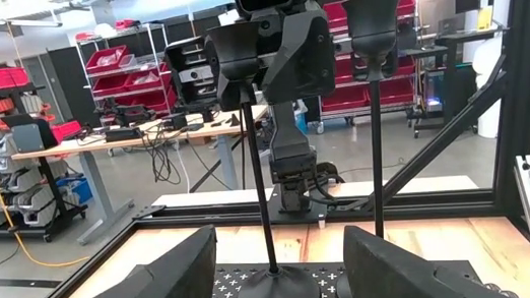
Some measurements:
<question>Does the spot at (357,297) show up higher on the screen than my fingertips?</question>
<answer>no</answer>
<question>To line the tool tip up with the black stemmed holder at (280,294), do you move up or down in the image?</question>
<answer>down</answer>
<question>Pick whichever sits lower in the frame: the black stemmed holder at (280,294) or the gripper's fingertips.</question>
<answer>the black stemmed holder at (280,294)</answer>
